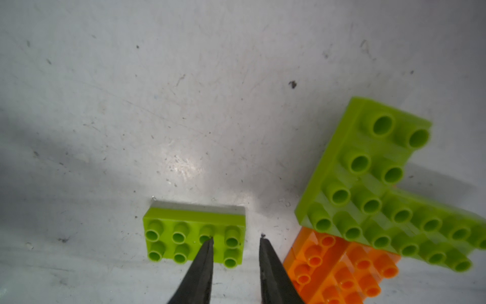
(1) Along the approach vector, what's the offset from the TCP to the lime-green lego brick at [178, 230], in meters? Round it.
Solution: 0.01 meters.
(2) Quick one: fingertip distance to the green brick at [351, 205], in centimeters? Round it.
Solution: About 6 centimeters from the green brick at [351, 205].
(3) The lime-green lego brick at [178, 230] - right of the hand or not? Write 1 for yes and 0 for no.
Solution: 0
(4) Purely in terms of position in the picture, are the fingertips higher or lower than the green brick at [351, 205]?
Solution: The fingertips are lower in the picture.
